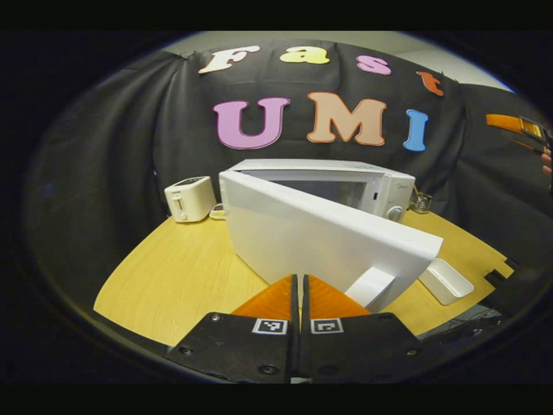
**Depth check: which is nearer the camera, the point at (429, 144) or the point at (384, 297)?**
the point at (384, 297)

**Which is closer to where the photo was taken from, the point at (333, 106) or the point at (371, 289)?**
the point at (371, 289)

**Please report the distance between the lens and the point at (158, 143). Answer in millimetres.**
about 665 mm

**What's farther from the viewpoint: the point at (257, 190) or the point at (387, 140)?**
the point at (387, 140)

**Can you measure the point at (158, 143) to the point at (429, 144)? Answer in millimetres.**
about 1276 mm

